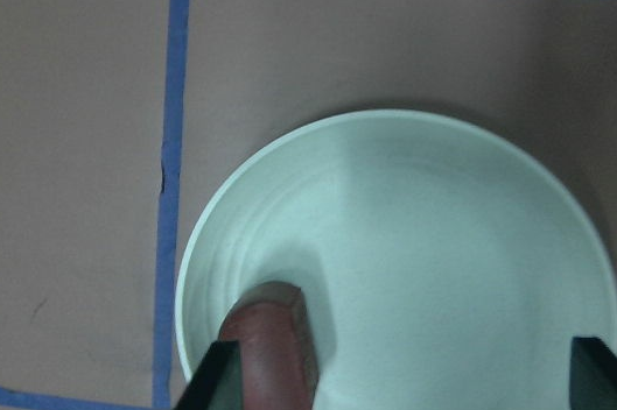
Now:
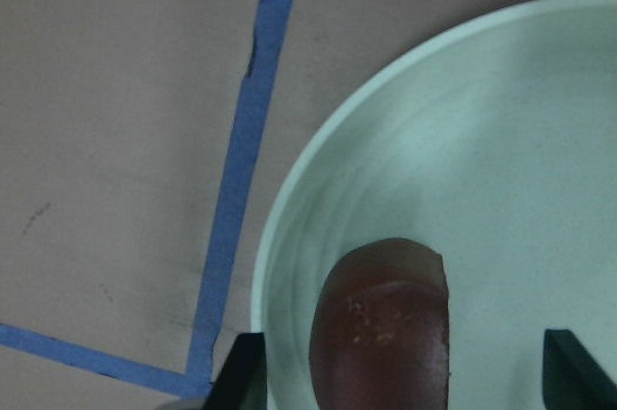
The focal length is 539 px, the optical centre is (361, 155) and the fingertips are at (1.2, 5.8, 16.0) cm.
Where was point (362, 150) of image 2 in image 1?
[236, 227]
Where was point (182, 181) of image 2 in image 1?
[130, 268]
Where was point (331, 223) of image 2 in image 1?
[228, 278]
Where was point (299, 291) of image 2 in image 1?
[213, 328]
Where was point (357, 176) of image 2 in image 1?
[238, 244]
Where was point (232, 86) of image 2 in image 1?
[153, 201]
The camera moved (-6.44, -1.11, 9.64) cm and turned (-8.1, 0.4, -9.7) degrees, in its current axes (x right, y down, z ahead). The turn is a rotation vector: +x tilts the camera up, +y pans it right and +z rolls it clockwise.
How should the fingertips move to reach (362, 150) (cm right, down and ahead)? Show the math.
Same point in image 1: (236, 227)
Lens distortion: small
Without the rotation = (236, 227) rotated by (8.1, -0.4, 9.7) degrees = (229, 129)
Parallax in x = 229 - 362 = -133 px
Pixels from centre = 229 - 361 = -132 px
Depth = (focal length * move right - pixels from centre * move ahead) / parallax = (539 * (-6.44) - (-132) * 9.64) / (-133) = (-3471.16 - (-1272.48)) / (-133) = -2198.68 / (-133) = 16.5 cm
Right of the camera = (x - centre x) * depth / focal length = (362 - 361) * 16.5 / 539 = 0.0 cm
Down from the camera = (y - centre y) * depth / focal length = (150 - 155) * 16.5 / 539 = -0.2 cm
Offset = (right, down, depth) - fingertips = (0.0, -0.2, 16.5) - (1.2, 5.8, 16.0) = (-1.2, -6.0, 0.5) cm
Would the fingertips close on that exact spot? no
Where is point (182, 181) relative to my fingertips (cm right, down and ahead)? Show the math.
Same point in image 1: (130, 268)
Lens distortion: small
Without the rotation = (130, 268) rotated by (8.1, -0.4, 9.7) degrees = (120, 151)
Parallax in x = 120 - 182 = -62 px
Pixels from centre = 120 - 361 = -241 px
Depth = (focal length * move right - pixels from centre * move ahead) / parallax = (539 * (-6.44) - (-241) * 9.64) / (-62) = (-3471.16 - (-2323.24)) / (-62) = -1147.92 / (-62) = 18.5 cm
Right of the camera = (x - centre x) * depth / focal length = (182 - 361) * 18.5 / 539 = -6.1 cm
Down from the camera = (y - centre y) * depth / focal length = (181 - 155) * 18.5 / 539 = 0.9 cm
Offset = (right, down, depth) - fingertips = (-6.1, 0.9, 18.5) - (1.2, 5.8, 16.0) = (-7.3, -4.9, 2.5) cm
Would the fingertips close on that exact spot? no
